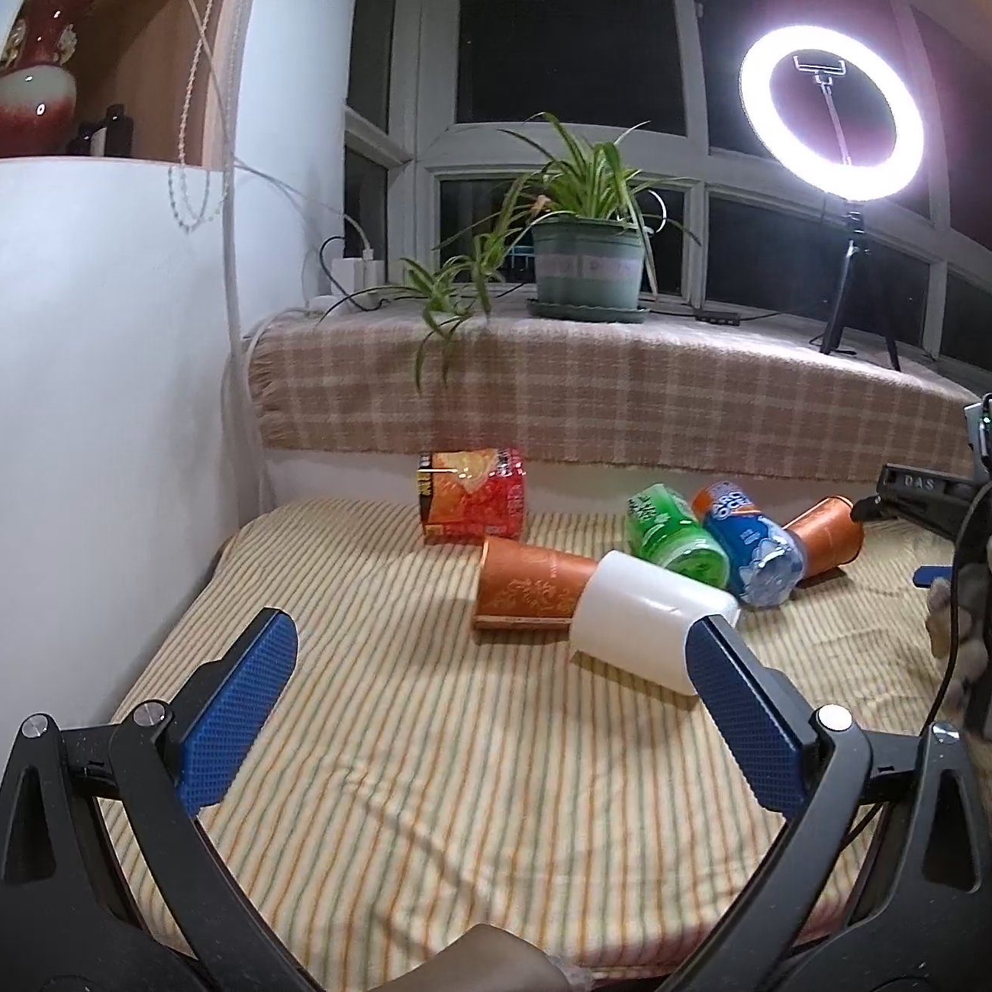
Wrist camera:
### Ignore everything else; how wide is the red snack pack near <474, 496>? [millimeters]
94 mm or so.

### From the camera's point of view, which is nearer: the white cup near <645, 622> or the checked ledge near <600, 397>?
The white cup, I think.

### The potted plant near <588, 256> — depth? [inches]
It's 18.4 in away.

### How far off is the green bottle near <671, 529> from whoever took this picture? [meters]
That's 0.348 m.

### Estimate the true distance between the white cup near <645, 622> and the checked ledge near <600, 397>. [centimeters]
Looks like 24.0 cm.

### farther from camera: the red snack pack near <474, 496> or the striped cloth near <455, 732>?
I'd go with the red snack pack.

